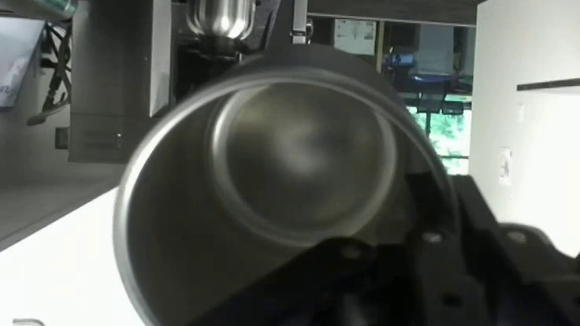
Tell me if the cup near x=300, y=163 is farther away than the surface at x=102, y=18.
No.
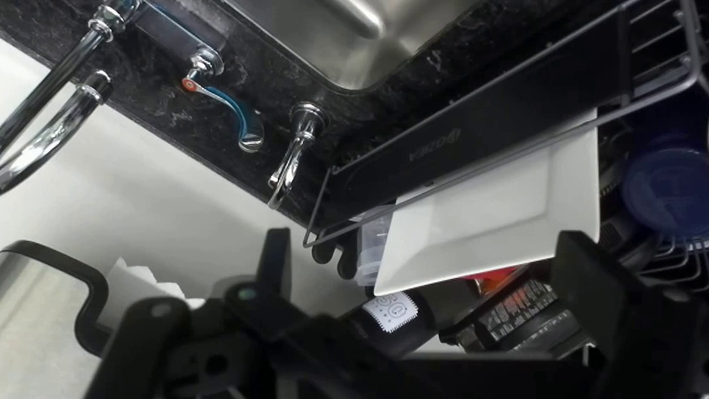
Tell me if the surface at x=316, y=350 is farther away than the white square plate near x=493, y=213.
No.
